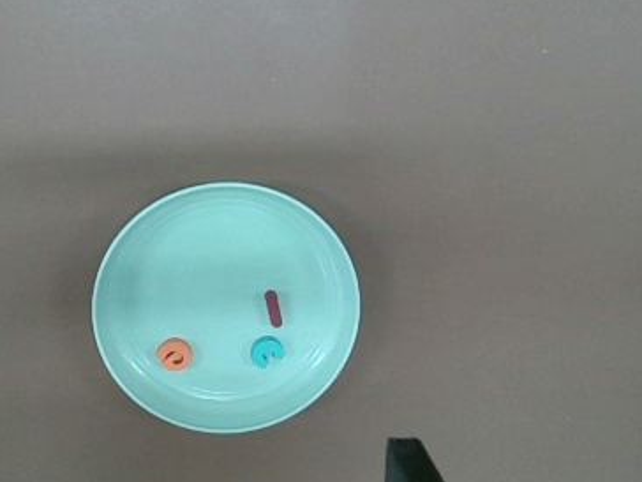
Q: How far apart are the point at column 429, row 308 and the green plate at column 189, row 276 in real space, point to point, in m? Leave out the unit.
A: 0.191
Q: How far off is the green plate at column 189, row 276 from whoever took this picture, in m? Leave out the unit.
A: 0.513
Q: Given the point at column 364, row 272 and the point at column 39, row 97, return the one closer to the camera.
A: point at column 39, row 97
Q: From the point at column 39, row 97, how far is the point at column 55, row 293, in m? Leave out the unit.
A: 0.148
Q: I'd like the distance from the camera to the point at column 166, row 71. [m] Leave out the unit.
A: 0.471
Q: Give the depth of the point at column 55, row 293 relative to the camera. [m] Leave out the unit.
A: 0.502
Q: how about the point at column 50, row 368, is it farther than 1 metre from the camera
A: no
